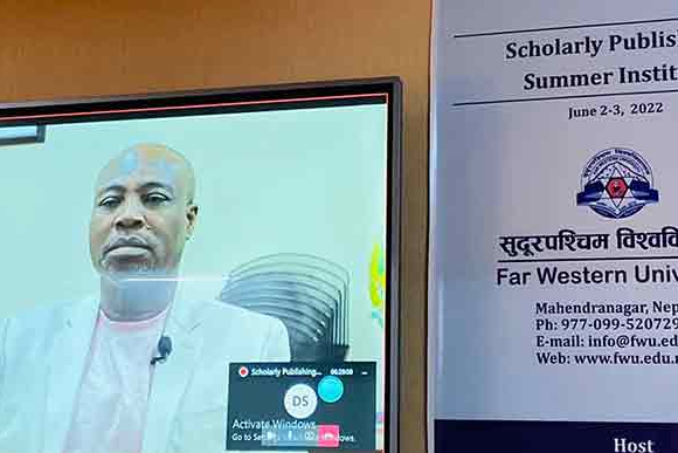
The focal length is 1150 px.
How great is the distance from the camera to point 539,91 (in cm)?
209

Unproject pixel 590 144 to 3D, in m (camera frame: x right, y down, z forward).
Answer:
(0.45, -0.14, 2.05)

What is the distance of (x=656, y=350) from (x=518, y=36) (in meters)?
0.62

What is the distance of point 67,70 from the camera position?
7.58 feet

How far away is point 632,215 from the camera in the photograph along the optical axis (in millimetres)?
1997

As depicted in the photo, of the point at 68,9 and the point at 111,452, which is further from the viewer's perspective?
the point at 68,9

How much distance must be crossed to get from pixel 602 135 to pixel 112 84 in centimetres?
96

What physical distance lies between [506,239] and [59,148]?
0.86 meters

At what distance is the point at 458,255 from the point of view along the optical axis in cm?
205

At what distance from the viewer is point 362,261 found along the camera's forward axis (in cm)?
199

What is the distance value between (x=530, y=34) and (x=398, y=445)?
0.79m

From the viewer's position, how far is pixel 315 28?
222 cm

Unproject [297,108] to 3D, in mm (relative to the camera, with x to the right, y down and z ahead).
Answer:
(-76, -215, 2089)

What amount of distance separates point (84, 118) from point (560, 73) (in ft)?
2.91

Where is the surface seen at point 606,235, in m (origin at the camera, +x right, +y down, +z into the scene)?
(0.46, 0.02, 2.00)

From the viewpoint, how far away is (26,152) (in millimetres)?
2177

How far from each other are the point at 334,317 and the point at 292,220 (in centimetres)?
19

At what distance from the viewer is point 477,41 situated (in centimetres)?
214

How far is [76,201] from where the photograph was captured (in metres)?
2.13
